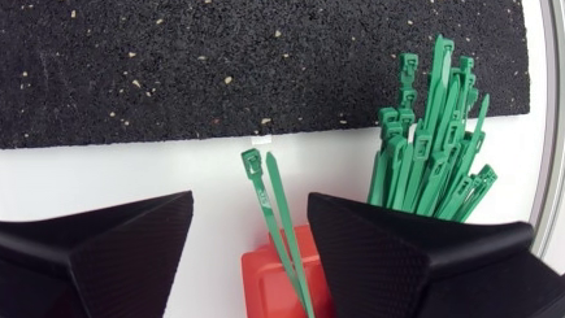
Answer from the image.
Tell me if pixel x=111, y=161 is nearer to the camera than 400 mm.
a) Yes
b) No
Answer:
a) Yes
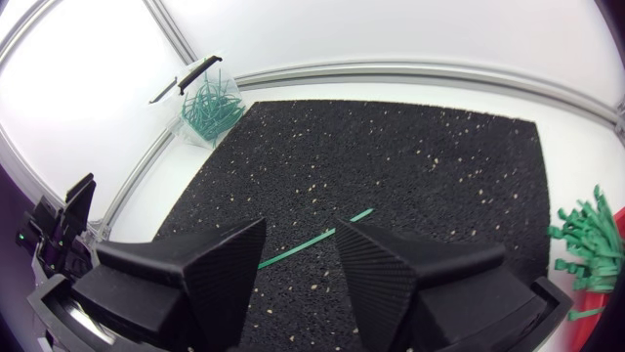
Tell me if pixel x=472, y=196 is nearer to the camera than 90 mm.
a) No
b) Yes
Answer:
a) No
